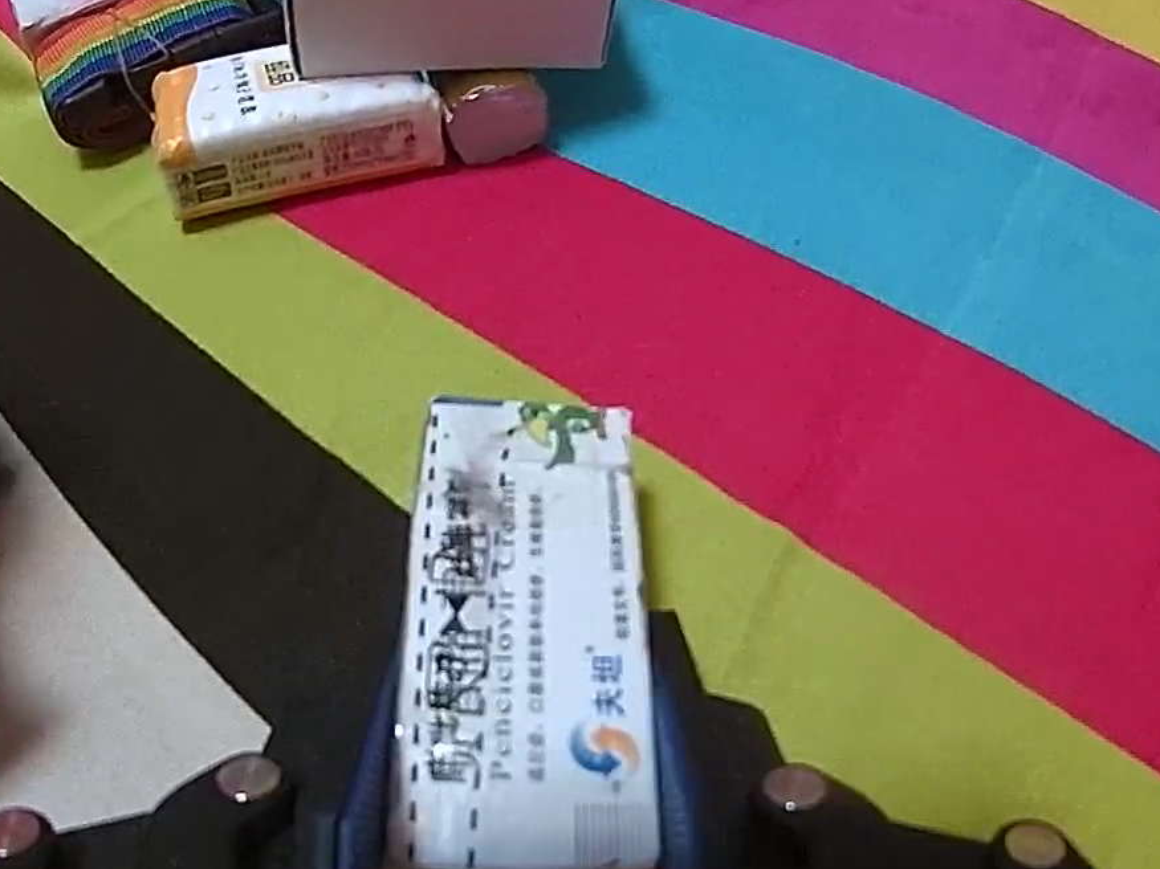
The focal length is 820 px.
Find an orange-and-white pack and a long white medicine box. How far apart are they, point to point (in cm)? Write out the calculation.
Orange-and-white pack: pixel (296, 131), depth ≈ 17.8 cm
Long white medicine box: pixel (524, 640), depth ≈ 10.0 cm
Offset across the image ≈ 11.1 cm
Depth offset = 17.8 - 10.0 = 7.8 cm
Distance = √(offset across the image² + depth offset²) = √(11.1² + 7.8²) = 13.6 cm
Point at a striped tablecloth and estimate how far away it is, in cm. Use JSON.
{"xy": [981, 337], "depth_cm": 16.3}
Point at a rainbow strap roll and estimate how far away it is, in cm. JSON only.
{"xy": [131, 52], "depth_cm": 20.5}
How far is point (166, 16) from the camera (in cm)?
21.1
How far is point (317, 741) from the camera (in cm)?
8.4
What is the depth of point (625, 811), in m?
0.09
